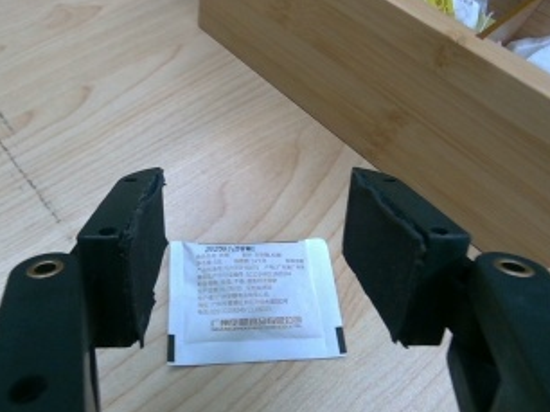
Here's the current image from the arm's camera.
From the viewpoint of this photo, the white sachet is 15.3 cm away.
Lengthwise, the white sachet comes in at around 6.7 cm.
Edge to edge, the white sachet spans 4.6 cm.
